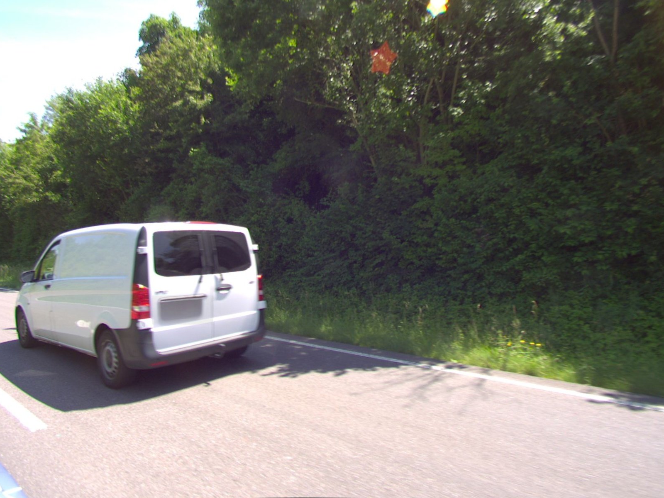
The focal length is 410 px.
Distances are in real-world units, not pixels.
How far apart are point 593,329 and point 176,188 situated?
16.1 meters

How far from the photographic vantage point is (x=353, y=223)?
11.8 m

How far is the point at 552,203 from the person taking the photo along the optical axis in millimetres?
8940

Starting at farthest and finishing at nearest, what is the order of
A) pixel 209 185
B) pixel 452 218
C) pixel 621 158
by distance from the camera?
pixel 209 185
pixel 452 218
pixel 621 158

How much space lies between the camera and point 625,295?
8154mm

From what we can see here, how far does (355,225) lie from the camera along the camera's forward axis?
12.1m

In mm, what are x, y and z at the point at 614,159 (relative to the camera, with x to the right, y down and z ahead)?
(6212, -1920, 9514)

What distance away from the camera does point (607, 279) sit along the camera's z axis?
27.8 feet

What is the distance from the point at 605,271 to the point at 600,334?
1690mm

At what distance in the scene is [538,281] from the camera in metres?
8.77

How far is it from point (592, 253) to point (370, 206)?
5.36 metres

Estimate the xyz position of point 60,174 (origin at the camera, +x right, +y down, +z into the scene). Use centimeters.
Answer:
(-1705, -457, 2499)

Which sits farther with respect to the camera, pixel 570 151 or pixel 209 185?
pixel 209 185

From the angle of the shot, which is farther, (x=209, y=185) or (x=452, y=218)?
(x=209, y=185)

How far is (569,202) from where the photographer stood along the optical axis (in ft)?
29.4

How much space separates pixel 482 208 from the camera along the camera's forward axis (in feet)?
31.1

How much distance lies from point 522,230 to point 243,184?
971 cm

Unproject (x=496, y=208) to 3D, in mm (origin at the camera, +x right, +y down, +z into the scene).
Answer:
(3589, -852, 9317)

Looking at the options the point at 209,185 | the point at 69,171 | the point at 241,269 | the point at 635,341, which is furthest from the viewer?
the point at 69,171

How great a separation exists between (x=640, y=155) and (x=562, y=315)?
326 centimetres

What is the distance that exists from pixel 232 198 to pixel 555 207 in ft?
38.3

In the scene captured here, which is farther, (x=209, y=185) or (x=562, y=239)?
(x=209, y=185)

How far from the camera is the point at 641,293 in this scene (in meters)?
7.90
